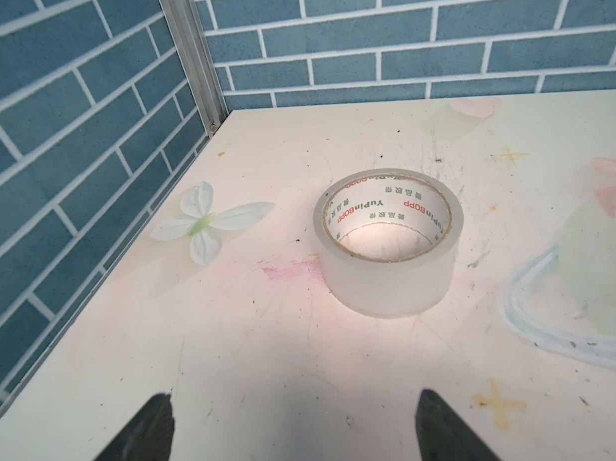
Should the end effector go left or right so it's aligned with the tape roll?
(a) left
(b) right
b

